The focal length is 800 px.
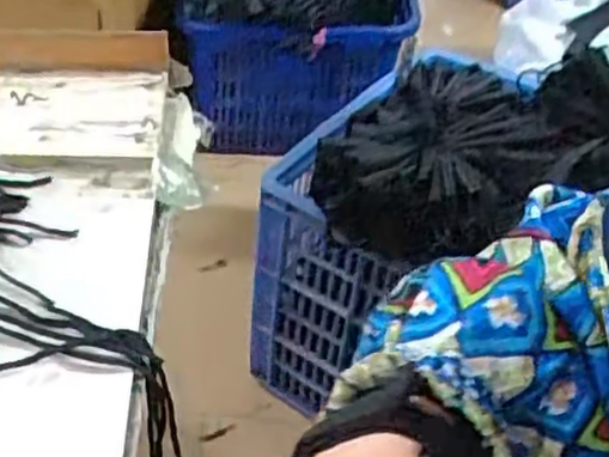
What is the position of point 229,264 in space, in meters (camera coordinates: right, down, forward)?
(-0.138, 0.066, 1.450)

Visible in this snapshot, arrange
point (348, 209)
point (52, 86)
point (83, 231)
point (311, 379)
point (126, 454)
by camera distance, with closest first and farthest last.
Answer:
point (126, 454) → point (83, 231) → point (52, 86) → point (348, 209) → point (311, 379)

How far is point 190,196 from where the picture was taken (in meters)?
0.548

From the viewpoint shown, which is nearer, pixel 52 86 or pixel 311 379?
pixel 52 86

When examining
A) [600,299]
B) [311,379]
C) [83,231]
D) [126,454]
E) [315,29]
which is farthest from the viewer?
[315,29]

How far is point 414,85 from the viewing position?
1.174 meters

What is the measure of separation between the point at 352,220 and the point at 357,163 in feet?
0.210

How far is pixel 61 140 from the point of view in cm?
53.6

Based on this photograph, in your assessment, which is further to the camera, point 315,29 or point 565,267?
point 315,29

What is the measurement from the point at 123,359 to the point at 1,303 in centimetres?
8.1

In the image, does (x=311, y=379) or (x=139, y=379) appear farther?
(x=311, y=379)

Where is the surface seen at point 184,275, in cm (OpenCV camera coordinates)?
(-20.9, 8.3, 139.3)

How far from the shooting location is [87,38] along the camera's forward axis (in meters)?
0.581

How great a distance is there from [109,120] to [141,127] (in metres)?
0.025

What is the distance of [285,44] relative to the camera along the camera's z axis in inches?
56.02

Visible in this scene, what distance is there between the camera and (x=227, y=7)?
150.3 cm

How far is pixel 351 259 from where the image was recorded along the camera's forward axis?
1.016 metres

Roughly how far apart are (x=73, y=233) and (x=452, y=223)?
55.4cm

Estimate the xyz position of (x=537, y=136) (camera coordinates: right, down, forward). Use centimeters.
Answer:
(26.6, -10.9, 103.6)

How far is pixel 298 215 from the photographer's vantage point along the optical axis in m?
1.043

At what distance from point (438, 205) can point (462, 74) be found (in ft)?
1.147

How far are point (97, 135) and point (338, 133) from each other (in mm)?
580

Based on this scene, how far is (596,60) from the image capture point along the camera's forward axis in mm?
1141
